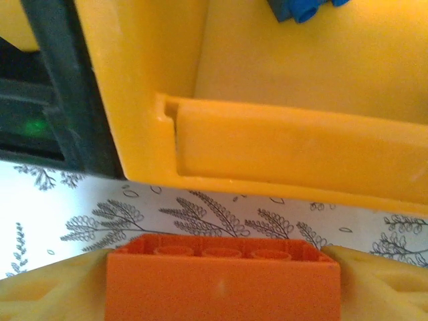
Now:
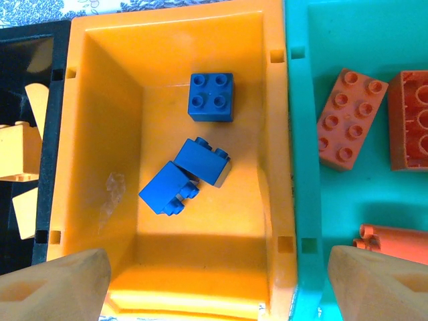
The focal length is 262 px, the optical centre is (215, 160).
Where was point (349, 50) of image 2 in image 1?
out of view
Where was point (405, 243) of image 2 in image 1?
out of view
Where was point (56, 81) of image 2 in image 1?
out of view
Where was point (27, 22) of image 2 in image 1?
out of view
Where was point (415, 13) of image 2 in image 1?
out of view
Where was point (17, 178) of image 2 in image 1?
out of view
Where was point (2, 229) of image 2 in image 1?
out of view
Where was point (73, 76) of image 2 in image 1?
out of view
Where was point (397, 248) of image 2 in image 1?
out of view
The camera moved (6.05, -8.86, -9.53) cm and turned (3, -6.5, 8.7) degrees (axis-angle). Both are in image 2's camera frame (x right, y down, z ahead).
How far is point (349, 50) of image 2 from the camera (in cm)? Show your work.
Match in image 1: out of view, so can't triangulate
Estimated depth ≈ 15.8 cm
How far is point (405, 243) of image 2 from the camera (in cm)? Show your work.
Match in image 1: out of view, so can't triangulate
Estimated depth ≈ 14.5 cm
